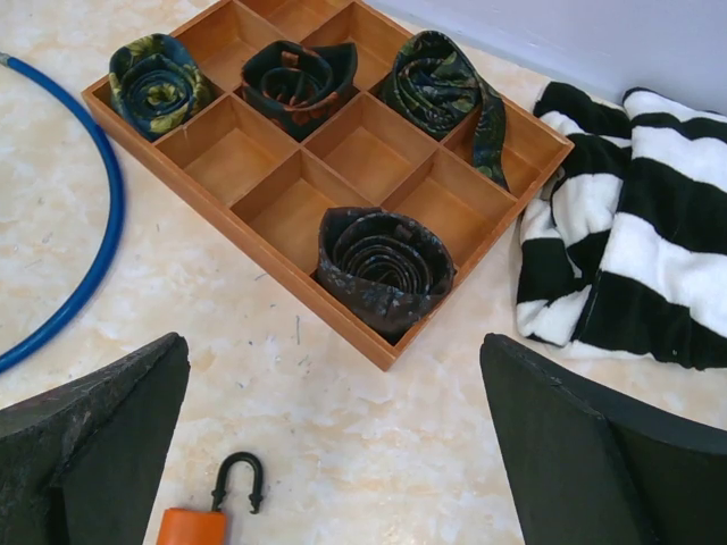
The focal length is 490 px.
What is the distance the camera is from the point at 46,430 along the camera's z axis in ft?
0.250

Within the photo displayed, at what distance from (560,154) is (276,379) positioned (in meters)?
0.310

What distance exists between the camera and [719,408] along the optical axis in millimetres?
411

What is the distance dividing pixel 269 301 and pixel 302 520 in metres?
0.167

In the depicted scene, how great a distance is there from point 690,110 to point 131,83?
0.541 metres

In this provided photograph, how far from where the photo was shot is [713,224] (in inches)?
15.38

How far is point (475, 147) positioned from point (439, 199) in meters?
0.058

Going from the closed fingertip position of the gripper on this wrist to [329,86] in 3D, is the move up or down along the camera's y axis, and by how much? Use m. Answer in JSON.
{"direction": "up", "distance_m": 0.180}

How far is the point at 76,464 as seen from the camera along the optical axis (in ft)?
0.276

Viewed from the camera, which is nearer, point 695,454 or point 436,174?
point 695,454

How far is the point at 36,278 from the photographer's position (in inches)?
15.40

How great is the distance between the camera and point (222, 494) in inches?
13.31

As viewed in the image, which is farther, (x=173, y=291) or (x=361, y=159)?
(x=361, y=159)

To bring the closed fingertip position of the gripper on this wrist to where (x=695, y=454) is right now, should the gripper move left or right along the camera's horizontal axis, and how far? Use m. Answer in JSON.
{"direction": "right", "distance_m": 0.049}

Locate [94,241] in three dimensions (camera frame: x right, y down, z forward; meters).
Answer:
(-0.228, -0.027, 0.409)

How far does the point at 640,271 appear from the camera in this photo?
37.8cm

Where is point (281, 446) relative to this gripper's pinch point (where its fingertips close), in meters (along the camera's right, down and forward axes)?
(-0.054, 0.108, 0.213)

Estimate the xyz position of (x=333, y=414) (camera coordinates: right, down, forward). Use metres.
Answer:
(-0.023, 0.109, 0.375)

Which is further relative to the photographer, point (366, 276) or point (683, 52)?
point (683, 52)

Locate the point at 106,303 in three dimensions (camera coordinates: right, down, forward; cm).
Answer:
(-20.8, 2.5, 38.9)

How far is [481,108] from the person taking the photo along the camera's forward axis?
0.435 meters

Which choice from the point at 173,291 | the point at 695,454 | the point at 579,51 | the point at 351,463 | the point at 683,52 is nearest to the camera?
the point at 695,454

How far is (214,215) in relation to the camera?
0.398m

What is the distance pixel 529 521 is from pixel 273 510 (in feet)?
0.908

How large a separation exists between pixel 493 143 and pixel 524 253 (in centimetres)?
11.1

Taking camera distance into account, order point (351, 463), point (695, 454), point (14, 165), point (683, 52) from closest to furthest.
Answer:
point (695, 454) < point (351, 463) < point (14, 165) < point (683, 52)

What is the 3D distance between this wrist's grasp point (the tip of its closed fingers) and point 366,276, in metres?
0.227
